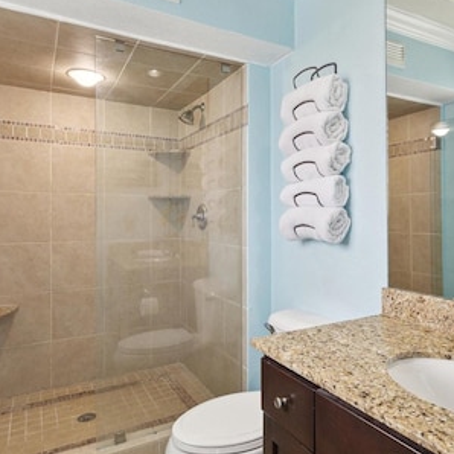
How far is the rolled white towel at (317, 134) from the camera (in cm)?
165.9
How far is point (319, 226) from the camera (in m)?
1.66
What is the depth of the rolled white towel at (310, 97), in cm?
163.1
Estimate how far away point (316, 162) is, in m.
1.65
